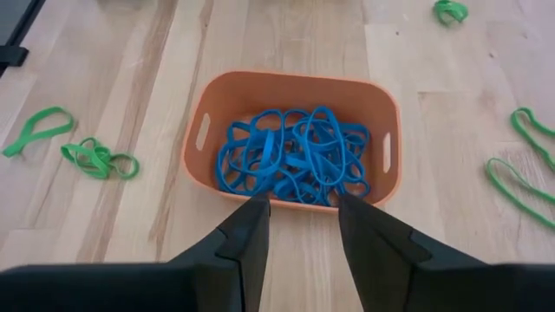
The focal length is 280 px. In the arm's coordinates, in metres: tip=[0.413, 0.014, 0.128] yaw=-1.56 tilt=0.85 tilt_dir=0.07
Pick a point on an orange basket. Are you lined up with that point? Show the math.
Orange basket: at (241, 94)
Going straight down, the gripper lands at: (303, 256)
Error right in the picture ≈ -0.050 m
Error up in the picture ≈ 0.132 m
Picture right, in the arm's axes = (cos(yaw), sin(yaw)) = (cos(-1.56), sin(-1.56)) = (0.011, -1.000)
Picture up, in the arm's axes = (-sin(yaw), cos(yaw)) = (1.000, 0.011)
Move = error right * picture right + error up * picture up = -0.050 * (0.011, -1.000) + 0.132 * (1.000, 0.011) = (0.131, 0.051) m
Goal = tip + move = (0.413, 0.014) + (0.131, 0.051) = (0.544, 0.065) m
Length of the move = sqrt(0.131^2 + 0.051^2) = 0.141 m
Lined up (within 0.02 m)? 0.141 >= 0.02, so no
